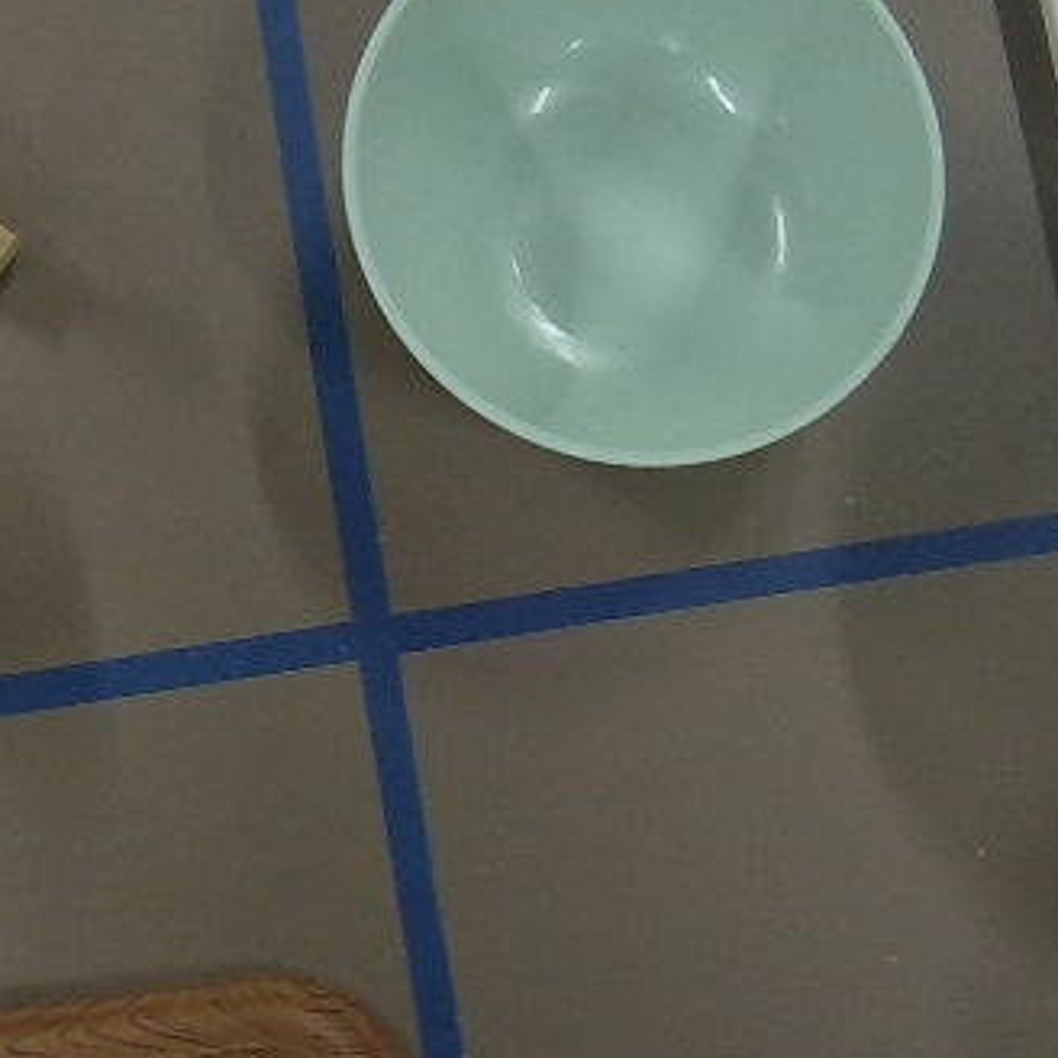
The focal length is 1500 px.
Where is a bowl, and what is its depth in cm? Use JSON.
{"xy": [649, 182], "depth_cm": 37.7}
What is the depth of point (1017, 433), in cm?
39.1
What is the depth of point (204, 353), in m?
0.384
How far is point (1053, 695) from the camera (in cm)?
38.6
